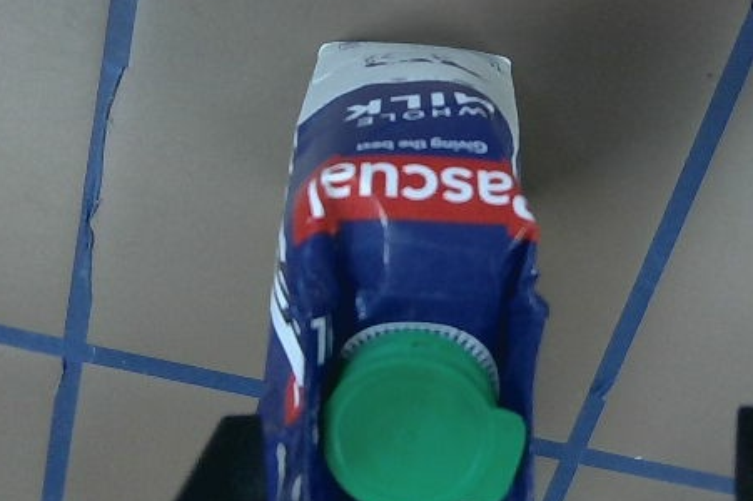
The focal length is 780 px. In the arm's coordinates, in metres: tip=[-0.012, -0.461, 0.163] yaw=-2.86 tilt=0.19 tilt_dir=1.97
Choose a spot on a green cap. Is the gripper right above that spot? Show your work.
Green cap: at (411, 435)
Spot straight below the gripper: (494, 426)
Offset right in the picture ≈ -0.017 m
Offset up in the picture ≈ 0.016 m
Picture right, in the arm's axes = (cos(yaw), sin(yaw)) = (cos(-2.86), sin(-2.86)) = (-0.961, -0.278)
Picture up, in the arm's axes = (-sin(yaw), cos(yaw)) = (0.278, -0.961)
Move = offset right · picture right + offset up · picture up = -0.017 · (-0.961, -0.278) + 0.016 · (0.278, -0.961) = (0.021, -0.011) m
Goal = tip + move = (-0.012, -0.461) + (0.021, -0.011) = (0.009, -0.472) m
Distance to move = √(0.021² + (-0.011)²) = 0.024 m
Lined up (within 0.02 m)? 0.024 ≥ 0.02, so no
